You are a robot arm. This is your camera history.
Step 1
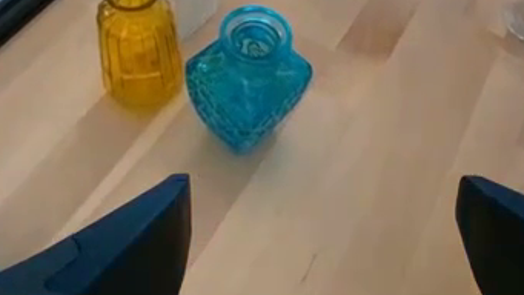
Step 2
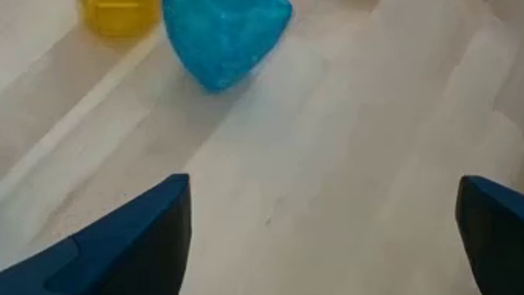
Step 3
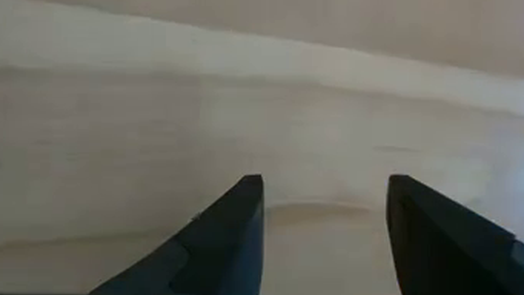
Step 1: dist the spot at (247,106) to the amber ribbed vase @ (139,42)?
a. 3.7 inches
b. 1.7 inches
a
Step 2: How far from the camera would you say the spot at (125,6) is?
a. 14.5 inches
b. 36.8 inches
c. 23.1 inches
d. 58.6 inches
a
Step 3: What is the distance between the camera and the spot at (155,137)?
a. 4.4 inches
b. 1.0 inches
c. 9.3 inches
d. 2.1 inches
a
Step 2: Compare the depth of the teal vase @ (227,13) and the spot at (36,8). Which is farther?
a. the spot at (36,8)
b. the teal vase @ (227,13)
a
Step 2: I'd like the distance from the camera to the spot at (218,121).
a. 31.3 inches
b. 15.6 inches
b
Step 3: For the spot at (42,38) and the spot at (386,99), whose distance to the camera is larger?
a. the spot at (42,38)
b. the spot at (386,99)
b
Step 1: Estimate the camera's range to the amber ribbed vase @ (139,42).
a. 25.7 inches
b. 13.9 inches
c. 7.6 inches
b
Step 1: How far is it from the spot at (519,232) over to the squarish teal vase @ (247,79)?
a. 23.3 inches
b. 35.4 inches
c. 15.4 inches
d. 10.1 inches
d
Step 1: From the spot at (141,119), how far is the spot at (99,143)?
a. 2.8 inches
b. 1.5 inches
b
